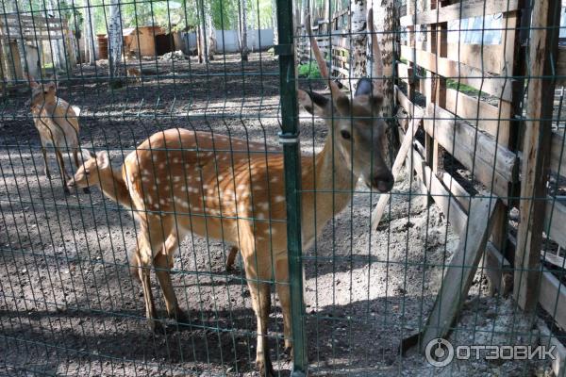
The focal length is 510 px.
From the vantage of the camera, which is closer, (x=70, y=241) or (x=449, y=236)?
(x=449, y=236)

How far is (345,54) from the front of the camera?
44.7 ft

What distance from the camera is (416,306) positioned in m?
3.96

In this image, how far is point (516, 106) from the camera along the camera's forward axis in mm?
3350

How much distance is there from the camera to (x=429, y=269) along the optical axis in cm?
436

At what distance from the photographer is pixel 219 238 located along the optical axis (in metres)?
3.97

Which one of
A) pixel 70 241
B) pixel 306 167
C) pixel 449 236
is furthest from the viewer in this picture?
pixel 70 241

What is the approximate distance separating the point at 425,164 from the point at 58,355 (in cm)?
420

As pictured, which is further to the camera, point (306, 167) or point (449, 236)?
point (449, 236)

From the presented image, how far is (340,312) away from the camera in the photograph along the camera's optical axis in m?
4.02

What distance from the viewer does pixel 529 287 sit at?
3096 millimetres

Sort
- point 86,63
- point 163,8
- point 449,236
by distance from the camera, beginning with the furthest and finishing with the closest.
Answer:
point 163,8, point 86,63, point 449,236

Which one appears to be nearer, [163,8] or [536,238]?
[536,238]

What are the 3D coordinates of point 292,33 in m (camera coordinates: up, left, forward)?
(0.73, -0.05, 2.38)

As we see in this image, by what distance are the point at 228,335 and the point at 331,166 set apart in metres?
1.63

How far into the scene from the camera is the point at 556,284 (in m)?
2.88

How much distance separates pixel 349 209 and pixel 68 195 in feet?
12.9

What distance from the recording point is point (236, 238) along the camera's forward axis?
11.9 ft

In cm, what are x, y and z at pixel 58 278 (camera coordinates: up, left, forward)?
(-87, 217, 488)

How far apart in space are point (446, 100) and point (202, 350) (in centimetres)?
341

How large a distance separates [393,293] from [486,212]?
1.11 metres

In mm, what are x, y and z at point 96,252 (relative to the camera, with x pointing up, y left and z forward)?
(-678, 1985, 5398)

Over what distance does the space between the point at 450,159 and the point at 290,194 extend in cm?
470
